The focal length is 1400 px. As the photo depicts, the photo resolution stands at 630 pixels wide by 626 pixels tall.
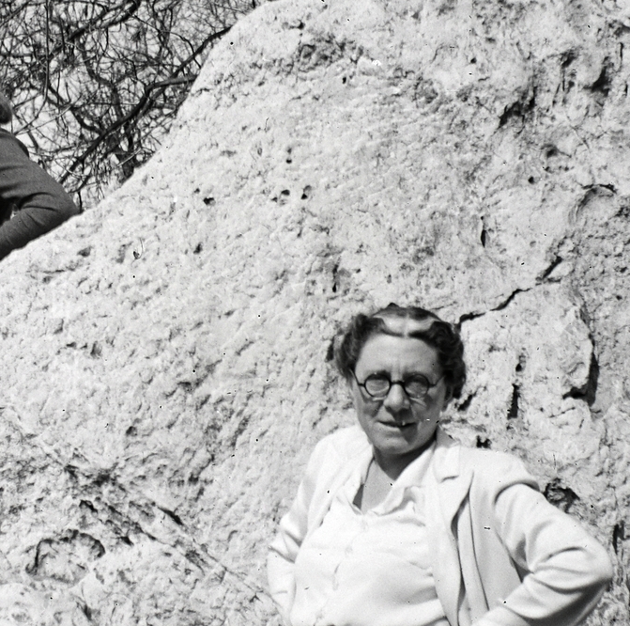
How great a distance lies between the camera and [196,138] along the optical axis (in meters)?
3.58

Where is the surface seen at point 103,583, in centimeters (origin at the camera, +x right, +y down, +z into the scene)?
(-47, 60, 312)

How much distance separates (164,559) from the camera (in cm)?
314

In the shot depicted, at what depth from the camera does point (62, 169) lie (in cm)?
922

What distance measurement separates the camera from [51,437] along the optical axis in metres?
3.22

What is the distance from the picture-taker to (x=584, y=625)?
9.97 ft

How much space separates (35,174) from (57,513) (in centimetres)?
93

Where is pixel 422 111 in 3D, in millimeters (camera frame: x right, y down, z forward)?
(265, -500, 3459)

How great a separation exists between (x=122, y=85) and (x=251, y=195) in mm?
6386

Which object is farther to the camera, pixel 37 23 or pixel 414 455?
pixel 37 23

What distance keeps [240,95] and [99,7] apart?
5.84m

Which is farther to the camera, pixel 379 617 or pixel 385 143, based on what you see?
pixel 385 143

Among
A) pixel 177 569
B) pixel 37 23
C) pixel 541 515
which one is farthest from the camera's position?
pixel 37 23

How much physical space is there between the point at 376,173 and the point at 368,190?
5 cm

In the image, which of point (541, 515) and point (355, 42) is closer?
point (541, 515)

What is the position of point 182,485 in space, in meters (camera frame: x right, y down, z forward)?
(-0.30, 0.39, 3.17)

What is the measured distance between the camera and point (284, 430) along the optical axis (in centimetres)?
317

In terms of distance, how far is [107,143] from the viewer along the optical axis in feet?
29.9

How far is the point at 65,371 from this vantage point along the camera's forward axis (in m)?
3.28

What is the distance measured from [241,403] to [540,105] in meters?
1.05

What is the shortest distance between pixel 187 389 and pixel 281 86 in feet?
2.79

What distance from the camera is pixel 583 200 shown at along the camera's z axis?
11.0 ft

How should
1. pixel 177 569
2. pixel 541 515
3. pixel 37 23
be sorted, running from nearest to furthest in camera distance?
1. pixel 541 515
2. pixel 177 569
3. pixel 37 23
